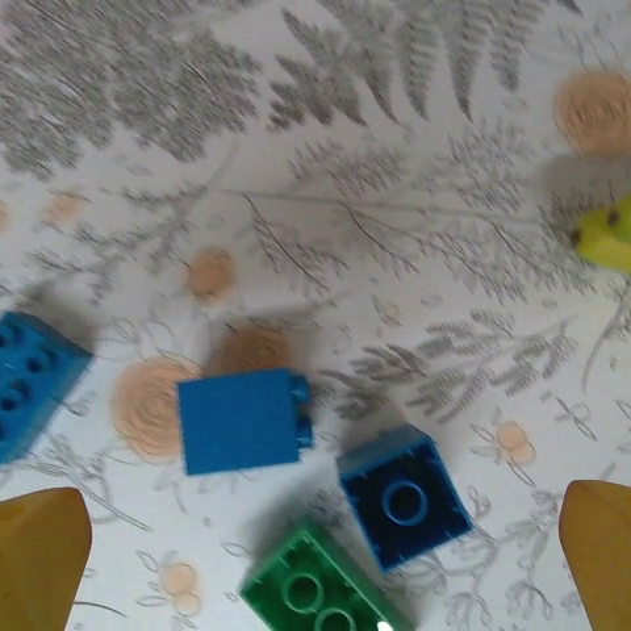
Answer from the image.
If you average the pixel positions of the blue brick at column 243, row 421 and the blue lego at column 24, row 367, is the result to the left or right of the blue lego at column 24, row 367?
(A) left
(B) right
(B)
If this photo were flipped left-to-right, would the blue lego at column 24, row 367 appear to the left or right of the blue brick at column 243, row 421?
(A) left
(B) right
(B)
